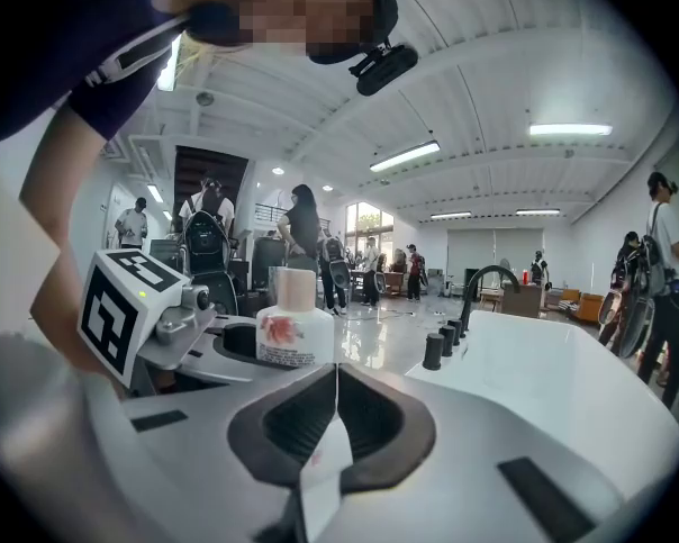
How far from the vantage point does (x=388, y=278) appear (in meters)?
5.368

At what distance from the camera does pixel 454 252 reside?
5116mm

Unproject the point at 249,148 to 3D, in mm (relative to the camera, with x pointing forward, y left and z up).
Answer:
(2251, 1484, 2042)

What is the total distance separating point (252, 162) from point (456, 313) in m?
5.326

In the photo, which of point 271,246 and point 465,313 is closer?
point 465,313

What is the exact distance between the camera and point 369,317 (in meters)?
2.937

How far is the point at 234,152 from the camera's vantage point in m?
2.215

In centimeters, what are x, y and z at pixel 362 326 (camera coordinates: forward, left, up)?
(247.1, -35.0, -83.3)

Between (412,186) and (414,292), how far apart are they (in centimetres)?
306.6

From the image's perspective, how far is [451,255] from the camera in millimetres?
5195

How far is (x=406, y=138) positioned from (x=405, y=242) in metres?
3.315

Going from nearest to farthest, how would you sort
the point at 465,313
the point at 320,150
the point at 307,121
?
the point at 465,313, the point at 307,121, the point at 320,150

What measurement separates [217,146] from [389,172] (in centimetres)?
336.3

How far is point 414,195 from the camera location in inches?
170.71

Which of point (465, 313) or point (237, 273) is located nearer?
point (465, 313)

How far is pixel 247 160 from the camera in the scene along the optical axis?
2863 millimetres

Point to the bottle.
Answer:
(295, 326)

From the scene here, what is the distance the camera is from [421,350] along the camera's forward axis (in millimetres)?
1739
